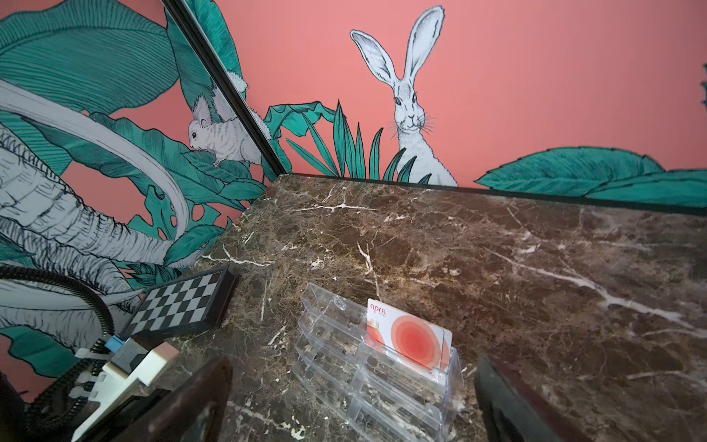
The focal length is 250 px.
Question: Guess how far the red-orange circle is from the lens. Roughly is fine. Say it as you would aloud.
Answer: Twenty-five centimetres

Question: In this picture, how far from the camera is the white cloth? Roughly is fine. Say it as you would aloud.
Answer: No white cloth in view

